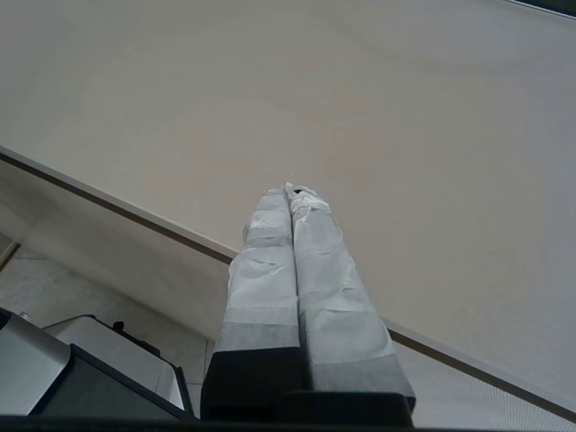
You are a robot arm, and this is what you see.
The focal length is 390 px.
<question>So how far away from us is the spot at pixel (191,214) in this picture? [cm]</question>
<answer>About 21.8 cm.</answer>
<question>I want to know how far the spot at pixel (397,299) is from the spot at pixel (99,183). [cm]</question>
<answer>About 18.1 cm.</answer>
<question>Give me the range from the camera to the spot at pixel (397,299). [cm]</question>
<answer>About 20.5 cm.</answer>
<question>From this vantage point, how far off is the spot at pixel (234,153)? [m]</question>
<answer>About 0.236 m.</answer>
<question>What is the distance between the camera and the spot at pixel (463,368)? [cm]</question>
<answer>About 19.8 cm.</answer>
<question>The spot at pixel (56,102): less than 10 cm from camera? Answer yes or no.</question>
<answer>No.</answer>
